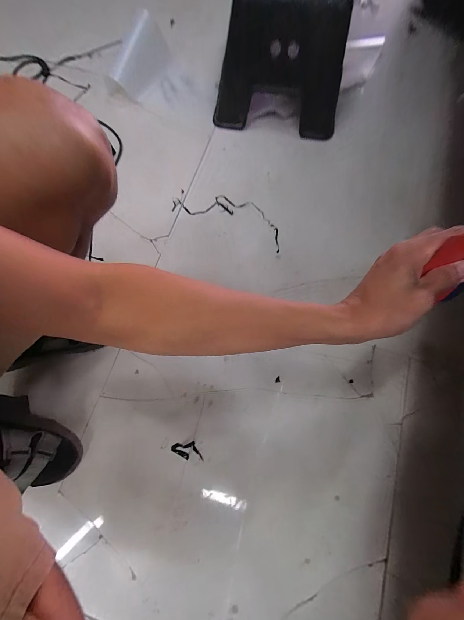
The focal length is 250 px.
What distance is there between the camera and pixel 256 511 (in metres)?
0.459

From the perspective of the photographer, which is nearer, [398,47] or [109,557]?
[109,557]

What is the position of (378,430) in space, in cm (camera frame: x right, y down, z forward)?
(29.0, 24.1, 50.1)

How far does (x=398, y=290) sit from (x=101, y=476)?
57.6 centimetres

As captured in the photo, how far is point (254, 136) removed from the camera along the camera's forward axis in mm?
735

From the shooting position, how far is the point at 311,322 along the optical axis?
0.221 metres

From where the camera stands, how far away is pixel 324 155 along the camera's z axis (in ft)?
2.362

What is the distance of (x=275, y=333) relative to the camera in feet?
0.729

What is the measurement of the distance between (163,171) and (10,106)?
0.648 m

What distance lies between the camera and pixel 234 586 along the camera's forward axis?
0.423m

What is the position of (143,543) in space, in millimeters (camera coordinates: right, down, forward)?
(-160, 422, 440)

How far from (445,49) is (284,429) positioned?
1.316 metres

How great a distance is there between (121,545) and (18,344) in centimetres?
40.9

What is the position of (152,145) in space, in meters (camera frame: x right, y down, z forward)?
(-0.231, -0.470, 0.734)

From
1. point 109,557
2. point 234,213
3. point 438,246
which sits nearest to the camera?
point 438,246

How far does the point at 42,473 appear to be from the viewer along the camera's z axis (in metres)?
0.441

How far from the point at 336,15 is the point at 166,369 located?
0.826m

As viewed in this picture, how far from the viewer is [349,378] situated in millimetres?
534

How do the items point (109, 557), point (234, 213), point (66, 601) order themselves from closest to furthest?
point (66, 601)
point (109, 557)
point (234, 213)

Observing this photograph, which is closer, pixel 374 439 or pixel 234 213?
pixel 374 439

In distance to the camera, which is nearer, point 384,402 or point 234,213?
point 384,402

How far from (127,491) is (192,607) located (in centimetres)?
21.4

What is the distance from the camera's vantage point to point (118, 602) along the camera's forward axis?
40.9 cm
